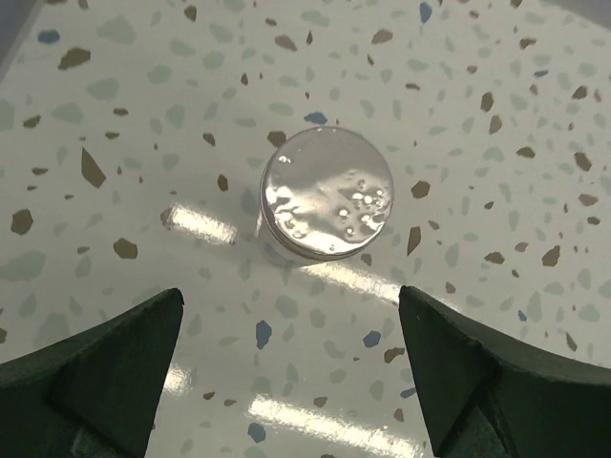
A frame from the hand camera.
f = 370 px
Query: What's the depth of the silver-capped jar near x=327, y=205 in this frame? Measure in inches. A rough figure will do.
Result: Estimated at 6 inches.
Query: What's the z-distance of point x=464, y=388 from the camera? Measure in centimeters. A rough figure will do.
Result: Close to 9 centimeters.
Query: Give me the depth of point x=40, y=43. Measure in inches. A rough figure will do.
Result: It's 11 inches away.
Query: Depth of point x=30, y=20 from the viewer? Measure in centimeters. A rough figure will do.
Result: Estimated at 29 centimeters.
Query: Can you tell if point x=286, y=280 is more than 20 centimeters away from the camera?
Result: Yes
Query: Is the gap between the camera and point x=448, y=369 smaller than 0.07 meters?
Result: No
